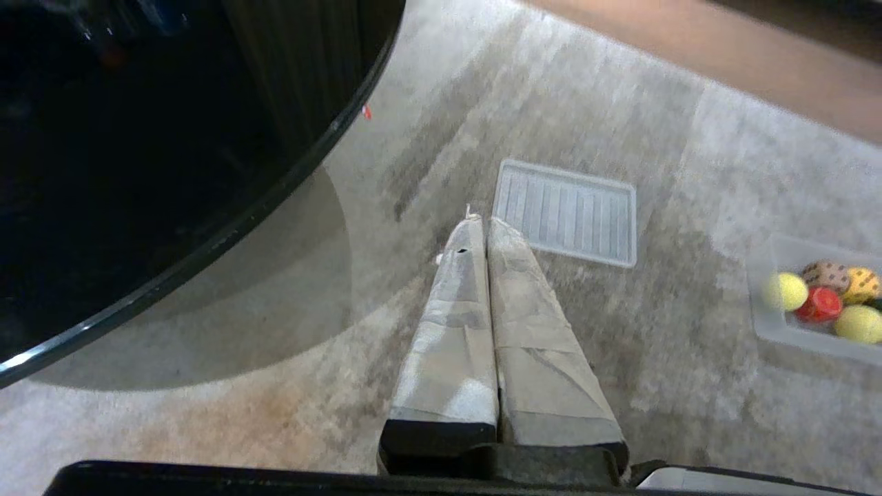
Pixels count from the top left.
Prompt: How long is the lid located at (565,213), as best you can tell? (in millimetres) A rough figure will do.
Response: 278

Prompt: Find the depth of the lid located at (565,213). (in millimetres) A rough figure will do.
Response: 848

